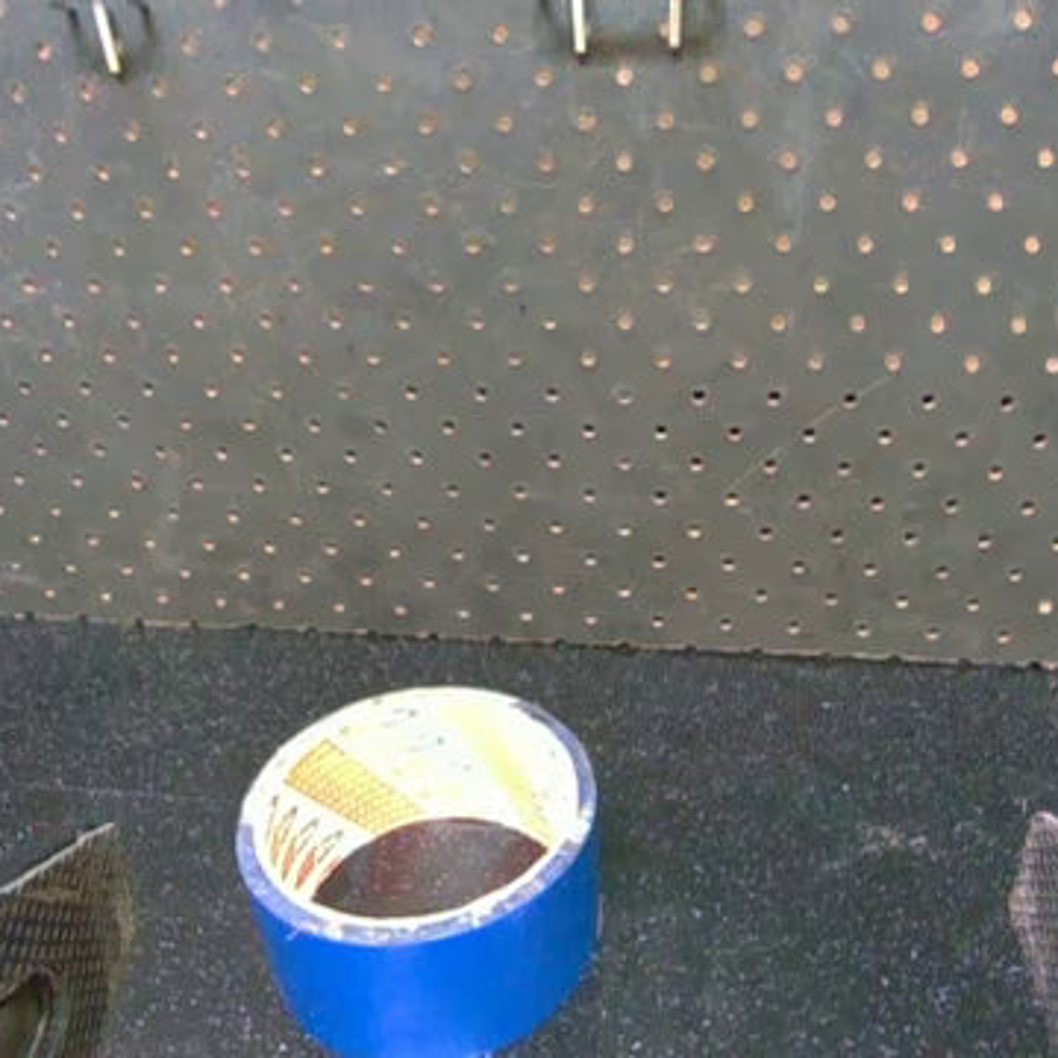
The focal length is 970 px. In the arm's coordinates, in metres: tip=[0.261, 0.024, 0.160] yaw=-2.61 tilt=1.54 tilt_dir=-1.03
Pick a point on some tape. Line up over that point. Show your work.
Tape: pixel (421, 868)
Going straight down, the gripper lands: below the picture
Gap right in the picture ≈ -0.053 m
Gap up in the picture ≈ 0.130 m
Picture right, in the arm's axes = (cos(yaw), sin(yaw)) = (cos(-2.61), sin(-2.61)) = (-0.862, -0.507)
Picture up, in the arm's axes = (-sin(yaw), cos(yaw)) = (0.507, -0.862)
Move = gap right × picture right + gap up × picture up = -0.053 × (-0.862, -0.507) + 0.130 × (0.507, -0.862) = (0.112, -0.085) m
New position = tip + move = (0.261, 0.024) + (0.112, -0.085) = (0.373, -0.061) m
Length of the move = √(0.112² + (-0.085)²) = 0.141 m
Lined up already (within 0.02 m)? 0.141 ≥ 0.02, so no
